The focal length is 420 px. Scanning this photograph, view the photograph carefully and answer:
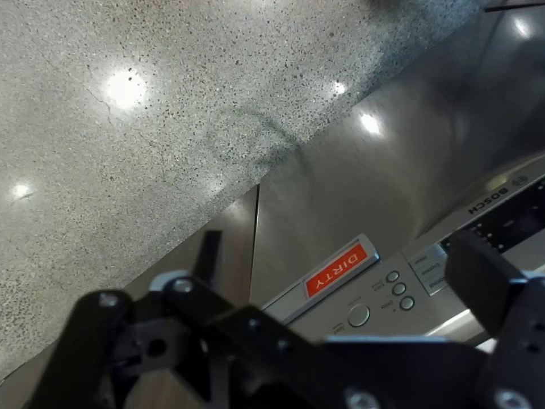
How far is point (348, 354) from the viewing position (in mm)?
92

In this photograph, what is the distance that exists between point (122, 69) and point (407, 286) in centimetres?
89.8

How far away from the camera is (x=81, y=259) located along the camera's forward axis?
3.908ft

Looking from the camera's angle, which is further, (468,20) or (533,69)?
(468,20)

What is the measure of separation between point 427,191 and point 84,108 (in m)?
0.889

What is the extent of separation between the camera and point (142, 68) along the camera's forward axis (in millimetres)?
998

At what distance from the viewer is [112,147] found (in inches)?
42.15

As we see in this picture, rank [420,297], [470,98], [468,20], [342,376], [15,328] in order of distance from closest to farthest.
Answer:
1. [342,376]
2. [420,297]
3. [470,98]
4. [468,20]
5. [15,328]

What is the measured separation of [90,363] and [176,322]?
28 mm

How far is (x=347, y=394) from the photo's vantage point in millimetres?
71

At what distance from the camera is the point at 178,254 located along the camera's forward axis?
100.1 cm

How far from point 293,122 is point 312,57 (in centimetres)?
15.8

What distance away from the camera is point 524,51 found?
59.1 cm

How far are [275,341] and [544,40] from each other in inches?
25.90

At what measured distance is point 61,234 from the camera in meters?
1.161

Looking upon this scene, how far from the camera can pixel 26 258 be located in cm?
118.9

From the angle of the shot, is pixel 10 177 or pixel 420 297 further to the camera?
pixel 10 177

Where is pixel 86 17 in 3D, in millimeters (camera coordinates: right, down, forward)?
(-435, -436, 957)

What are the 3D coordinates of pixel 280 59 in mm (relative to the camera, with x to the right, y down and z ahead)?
(18, -344, 990)

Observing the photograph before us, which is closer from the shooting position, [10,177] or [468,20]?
[468,20]

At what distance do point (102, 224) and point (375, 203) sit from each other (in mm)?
872

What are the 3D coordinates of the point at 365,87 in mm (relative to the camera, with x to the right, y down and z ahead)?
(223, -282, 1014)

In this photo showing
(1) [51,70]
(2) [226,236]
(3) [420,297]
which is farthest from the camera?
(1) [51,70]
